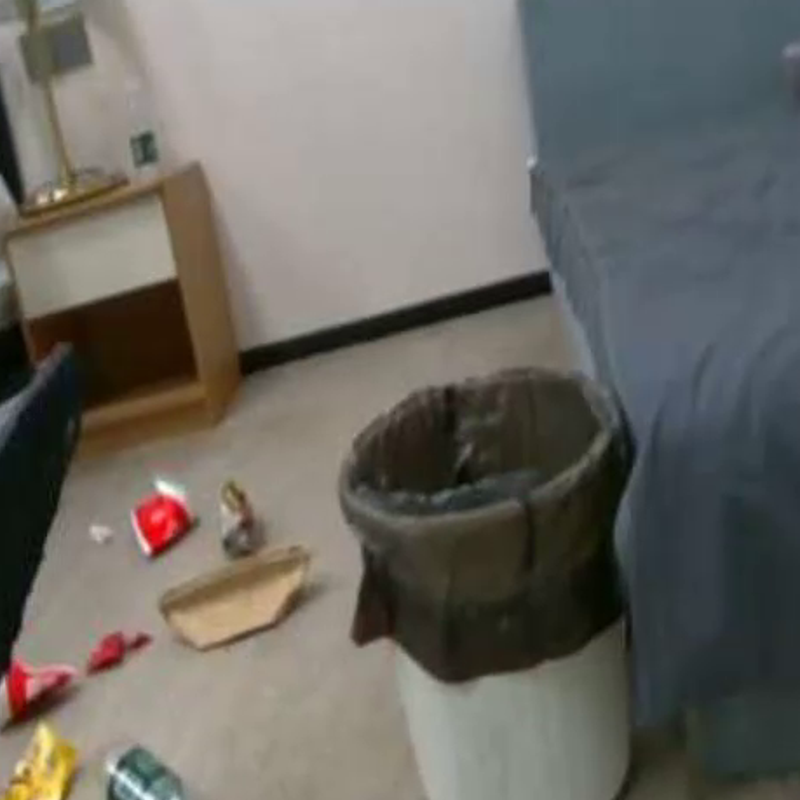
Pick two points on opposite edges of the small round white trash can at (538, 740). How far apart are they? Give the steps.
Physical span ~ 18.7 cm
Opposite edges: (415, 755), (630, 730)
Apparent span = sqrt((630 - 415)**2 + (755 - 730)**2) = 216 px
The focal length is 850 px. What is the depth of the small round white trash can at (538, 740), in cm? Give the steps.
Distance from the camera = focal length * physical span / apparent span = 850 * 18.7 / 216 = 73.6 cm
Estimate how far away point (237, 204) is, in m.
2.08
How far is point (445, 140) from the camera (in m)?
2.02
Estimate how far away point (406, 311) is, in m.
2.14
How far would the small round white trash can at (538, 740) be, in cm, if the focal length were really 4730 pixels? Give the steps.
Distance from the camera = focal length * physical span / apparent span = 4730 * 18.7 / 216 = 409.5 cm
